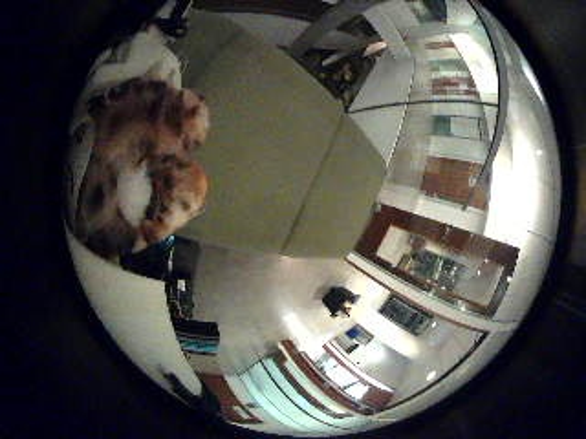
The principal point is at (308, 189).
(1) farther from camera: the surface at x=231, y=165 or the surface at x=248, y=233?
a) the surface at x=231, y=165
b) the surface at x=248, y=233
Solution: b
(2) The surface at x=431, y=158 is how far from the surface at x=379, y=117?
a) 0.33m
b) 1.38m
c) 0.67m
Solution: b
(3) Does the surface at x=379, y=117 appear deeper in the image than the surface at x=359, y=94?
a) No
b) Yes
Solution: a
